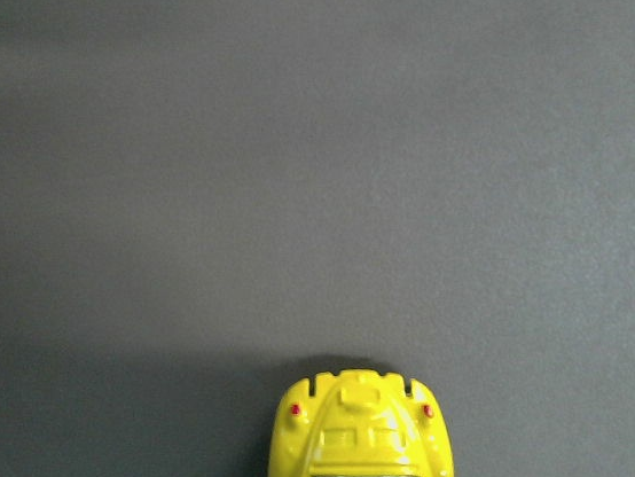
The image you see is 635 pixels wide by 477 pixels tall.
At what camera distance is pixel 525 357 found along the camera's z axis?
15.0 centimetres

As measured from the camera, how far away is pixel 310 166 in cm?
14.1

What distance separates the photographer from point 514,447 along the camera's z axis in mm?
154

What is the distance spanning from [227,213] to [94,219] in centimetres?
3.6

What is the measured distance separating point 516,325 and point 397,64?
0.078m

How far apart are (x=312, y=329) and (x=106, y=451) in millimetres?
70

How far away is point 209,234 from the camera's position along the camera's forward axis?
0.143 meters

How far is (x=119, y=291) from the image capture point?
14.5 cm

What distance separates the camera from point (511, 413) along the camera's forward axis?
0.499ft

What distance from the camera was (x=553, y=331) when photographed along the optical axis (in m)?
0.149

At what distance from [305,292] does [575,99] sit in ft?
0.286

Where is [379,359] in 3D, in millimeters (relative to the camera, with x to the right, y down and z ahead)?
(18, 34, 149)

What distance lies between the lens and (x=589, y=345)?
149mm

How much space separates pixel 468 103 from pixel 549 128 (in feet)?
0.074

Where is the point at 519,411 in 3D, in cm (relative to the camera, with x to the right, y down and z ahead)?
(5.8, 5.0, 15.2)

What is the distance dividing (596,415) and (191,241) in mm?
125

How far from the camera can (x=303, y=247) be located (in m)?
0.144

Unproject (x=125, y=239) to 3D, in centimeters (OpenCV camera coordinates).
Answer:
(-5.2, 0.0, 14.3)
